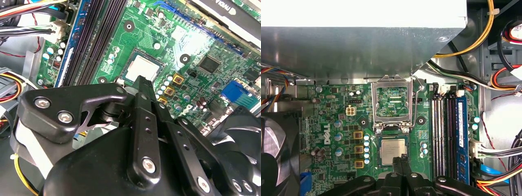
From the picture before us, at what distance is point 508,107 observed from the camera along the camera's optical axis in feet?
0.768

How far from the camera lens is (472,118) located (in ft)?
0.701

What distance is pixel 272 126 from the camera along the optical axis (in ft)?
0.451

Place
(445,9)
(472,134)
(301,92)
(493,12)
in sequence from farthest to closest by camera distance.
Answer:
1. (472,134)
2. (301,92)
3. (493,12)
4. (445,9)

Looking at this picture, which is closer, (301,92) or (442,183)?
(442,183)

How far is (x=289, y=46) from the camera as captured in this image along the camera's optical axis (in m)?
0.092

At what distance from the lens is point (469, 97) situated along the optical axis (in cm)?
22.0

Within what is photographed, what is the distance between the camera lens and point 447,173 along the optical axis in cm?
21.2

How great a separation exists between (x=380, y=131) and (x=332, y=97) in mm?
77

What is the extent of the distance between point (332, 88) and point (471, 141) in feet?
0.626

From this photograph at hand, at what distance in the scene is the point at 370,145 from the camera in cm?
20.9

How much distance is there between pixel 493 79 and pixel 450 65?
0.057 metres

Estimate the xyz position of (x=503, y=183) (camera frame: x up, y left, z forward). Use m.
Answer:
(-0.122, -0.163, 0.233)

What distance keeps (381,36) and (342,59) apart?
0.053 meters

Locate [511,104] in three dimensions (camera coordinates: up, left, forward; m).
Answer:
(-0.006, -0.176, 0.234)

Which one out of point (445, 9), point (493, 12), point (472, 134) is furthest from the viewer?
point (472, 134)

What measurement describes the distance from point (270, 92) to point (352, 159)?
12.1 cm

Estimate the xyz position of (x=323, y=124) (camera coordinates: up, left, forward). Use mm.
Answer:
(-32, 87, 207)

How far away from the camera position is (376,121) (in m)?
0.205

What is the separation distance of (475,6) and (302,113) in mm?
268

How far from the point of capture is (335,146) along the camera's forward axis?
207mm

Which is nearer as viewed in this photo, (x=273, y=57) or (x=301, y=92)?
(x=273, y=57)
